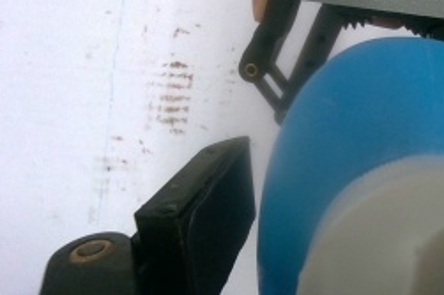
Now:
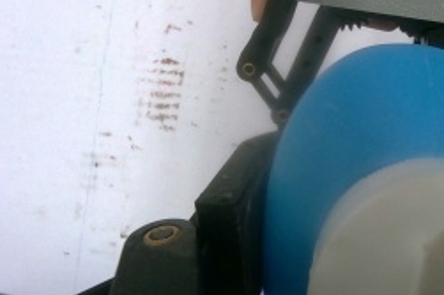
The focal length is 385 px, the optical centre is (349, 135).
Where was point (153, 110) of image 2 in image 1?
[162, 113]
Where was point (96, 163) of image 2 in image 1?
[108, 167]
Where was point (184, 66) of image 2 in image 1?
[193, 69]
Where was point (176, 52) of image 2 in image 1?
[184, 55]
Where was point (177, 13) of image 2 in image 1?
[185, 16]
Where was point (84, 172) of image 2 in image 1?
[96, 176]
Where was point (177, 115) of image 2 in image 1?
[187, 118]
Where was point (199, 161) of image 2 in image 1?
hidden
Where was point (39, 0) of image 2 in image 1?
[50, 7]
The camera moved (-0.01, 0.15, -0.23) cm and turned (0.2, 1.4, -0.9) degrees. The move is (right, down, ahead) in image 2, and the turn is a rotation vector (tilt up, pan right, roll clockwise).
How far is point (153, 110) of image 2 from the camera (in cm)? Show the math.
Match in image 1: (162, 113)
Lens distortion: small
Corrected for the turn = (162, 113) rotated by (-0.2, -1.4, 0.9) degrees = (151, 111)
Parallax in x = 151 - 153 = -2 px, too small to triangulate
Depth by eye: about 38.1 cm
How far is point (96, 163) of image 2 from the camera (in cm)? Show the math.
Match in image 1: (108, 167)
Lens distortion: small
Corrected for the turn = (108, 167) rotated by (-0.2, -1.4, 0.9) degrees = (94, 165)
Parallax in x = 94 - 96 = -2 px, too small to triangulate
Depth by eye: about 37.9 cm
